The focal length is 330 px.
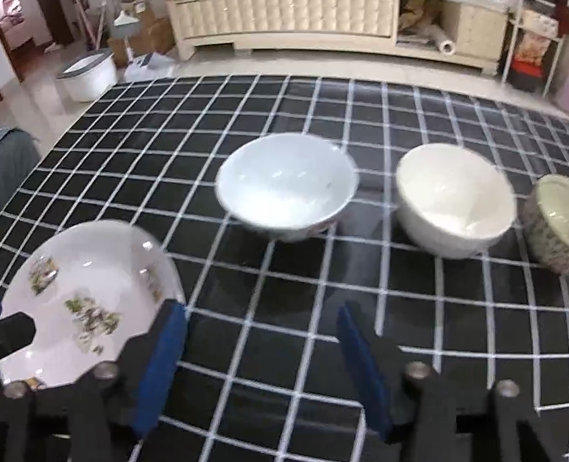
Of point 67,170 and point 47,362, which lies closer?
point 47,362

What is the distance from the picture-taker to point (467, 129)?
379 mm

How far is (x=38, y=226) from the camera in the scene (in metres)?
0.318

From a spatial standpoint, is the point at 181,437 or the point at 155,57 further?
the point at 155,57

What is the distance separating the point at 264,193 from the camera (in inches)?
11.80

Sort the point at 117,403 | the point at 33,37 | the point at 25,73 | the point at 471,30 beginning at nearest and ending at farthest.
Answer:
the point at 117,403
the point at 471,30
the point at 25,73
the point at 33,37

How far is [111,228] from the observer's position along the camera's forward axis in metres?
0.247

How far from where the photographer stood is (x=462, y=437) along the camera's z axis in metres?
0.176

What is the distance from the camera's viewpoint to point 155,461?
0.577ft

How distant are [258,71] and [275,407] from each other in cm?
145.5

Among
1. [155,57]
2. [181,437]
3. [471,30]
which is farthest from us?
[155,57]

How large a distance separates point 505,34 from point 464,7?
281 millimetres

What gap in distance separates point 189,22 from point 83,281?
1.604 meters

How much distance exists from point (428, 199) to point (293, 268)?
14.3cm

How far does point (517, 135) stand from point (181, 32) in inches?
64.37

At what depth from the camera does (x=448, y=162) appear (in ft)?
0.903

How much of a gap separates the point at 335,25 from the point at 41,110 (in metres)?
1.730

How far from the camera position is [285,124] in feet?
1.295

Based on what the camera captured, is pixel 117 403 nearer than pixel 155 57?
Yes

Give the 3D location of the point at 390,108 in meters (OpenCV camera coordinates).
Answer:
(0.147, -0.167, 0.410)

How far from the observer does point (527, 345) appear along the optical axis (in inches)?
8.20

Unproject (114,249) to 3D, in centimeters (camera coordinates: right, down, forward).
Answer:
(-14.4, 1.6, 25.0)

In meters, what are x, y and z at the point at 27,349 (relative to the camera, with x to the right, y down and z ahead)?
(-0.221, 0.106, 0.204)
